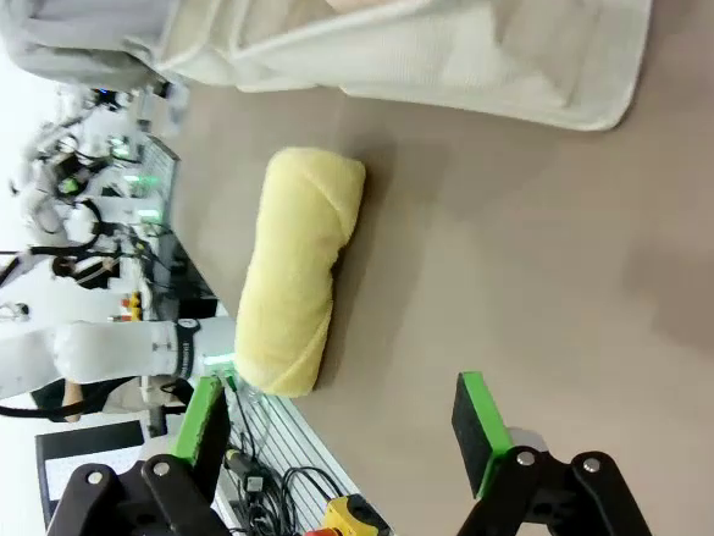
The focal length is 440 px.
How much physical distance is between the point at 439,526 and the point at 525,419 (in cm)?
11.4

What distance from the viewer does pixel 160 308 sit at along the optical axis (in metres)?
1.82

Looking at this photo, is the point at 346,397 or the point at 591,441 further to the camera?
the point at 346,397

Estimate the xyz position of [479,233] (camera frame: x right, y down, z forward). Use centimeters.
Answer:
(7.6, -2.1, 26.8)

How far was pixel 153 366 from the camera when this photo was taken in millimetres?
773

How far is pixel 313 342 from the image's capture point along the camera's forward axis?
371 mm

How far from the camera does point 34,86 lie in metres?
3.33

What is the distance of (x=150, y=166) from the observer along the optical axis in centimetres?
211.1

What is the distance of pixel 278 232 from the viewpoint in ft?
1.12

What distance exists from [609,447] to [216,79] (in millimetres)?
574

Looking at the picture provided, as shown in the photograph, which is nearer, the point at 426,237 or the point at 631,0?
the point at 631,0

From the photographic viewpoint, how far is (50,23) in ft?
2.59

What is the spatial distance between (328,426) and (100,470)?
1.071ft

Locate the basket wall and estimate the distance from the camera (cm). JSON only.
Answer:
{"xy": [494, 60], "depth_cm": 15.6}

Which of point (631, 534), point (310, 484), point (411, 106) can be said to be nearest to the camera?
point (631, 534)

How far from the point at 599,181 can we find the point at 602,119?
0.03 m

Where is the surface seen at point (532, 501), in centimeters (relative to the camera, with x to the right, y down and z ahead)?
(4.2, 5.5, 8.9)

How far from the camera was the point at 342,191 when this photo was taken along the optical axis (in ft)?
1.09
